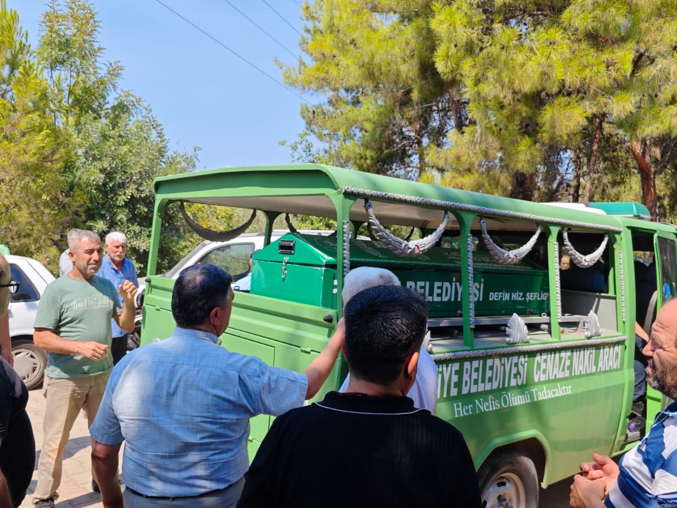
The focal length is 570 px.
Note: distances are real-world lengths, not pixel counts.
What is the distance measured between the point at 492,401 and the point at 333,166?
5.34 ft

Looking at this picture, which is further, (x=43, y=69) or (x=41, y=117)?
(x=43, y=69)

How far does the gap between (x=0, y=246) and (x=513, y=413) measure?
619 cm

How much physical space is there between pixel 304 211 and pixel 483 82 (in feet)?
24.0

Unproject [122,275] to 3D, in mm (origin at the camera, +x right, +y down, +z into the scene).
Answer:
(-2223, 218, 5993)

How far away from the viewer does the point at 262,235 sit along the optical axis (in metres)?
7.82

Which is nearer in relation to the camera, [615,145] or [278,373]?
[278,373]

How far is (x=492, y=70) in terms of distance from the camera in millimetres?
10387

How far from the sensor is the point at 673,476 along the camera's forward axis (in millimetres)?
1702

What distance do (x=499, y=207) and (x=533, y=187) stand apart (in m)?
11.1

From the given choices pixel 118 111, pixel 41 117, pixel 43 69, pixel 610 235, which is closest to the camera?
pixel 610 235

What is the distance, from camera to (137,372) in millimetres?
2182

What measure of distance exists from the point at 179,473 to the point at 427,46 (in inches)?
459

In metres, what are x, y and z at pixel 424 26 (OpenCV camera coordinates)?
(1.84, -4.85, 12.05)

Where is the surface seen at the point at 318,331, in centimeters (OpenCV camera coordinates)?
(-10, 38, 282)

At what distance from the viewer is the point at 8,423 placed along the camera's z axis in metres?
2.11

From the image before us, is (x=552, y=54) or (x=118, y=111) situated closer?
(x=552, y=54)

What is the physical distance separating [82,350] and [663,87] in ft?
33.3

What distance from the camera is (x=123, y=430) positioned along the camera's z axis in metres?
2.21

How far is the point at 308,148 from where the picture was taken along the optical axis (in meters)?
19.1

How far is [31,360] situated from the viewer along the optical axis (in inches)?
279

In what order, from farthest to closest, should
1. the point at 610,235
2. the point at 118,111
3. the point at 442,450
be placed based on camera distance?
1. the point at 118,111
2. the point at 610,235
3. the point at 442,450

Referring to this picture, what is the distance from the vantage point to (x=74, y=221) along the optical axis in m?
16.5
